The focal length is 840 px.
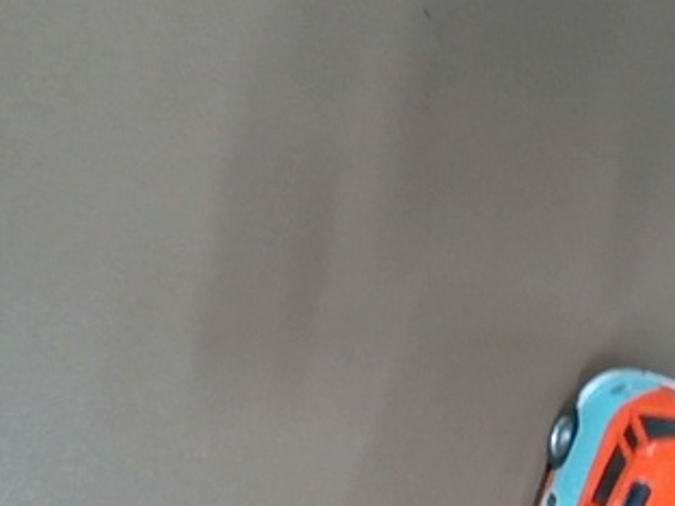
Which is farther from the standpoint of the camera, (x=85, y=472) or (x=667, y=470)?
(x=85, y=472)

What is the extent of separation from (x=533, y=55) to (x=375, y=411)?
0.396 ft

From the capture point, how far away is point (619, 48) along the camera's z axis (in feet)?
0.85

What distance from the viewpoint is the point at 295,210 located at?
25.3 centimetres

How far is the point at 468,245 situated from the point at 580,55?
6.9 cm

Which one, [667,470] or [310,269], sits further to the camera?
[310,269]

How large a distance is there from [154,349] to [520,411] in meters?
0.12

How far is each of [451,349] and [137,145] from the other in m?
0.11

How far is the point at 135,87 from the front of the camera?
9.78 inches

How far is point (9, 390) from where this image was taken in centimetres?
24.9

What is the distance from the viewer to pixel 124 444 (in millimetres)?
253

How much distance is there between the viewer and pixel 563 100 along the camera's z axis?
0.846ft

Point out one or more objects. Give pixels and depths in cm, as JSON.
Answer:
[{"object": "bus", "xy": [669, 496], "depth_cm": 22.1}]

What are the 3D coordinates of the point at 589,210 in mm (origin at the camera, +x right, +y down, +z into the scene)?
(80, -13, 260)

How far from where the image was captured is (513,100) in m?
0.26

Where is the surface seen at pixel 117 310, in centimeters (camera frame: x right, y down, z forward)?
(-6.3, 1.7, 25.1)

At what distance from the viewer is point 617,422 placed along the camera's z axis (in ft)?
0.77

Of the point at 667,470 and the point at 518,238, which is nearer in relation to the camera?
the point at 667,470
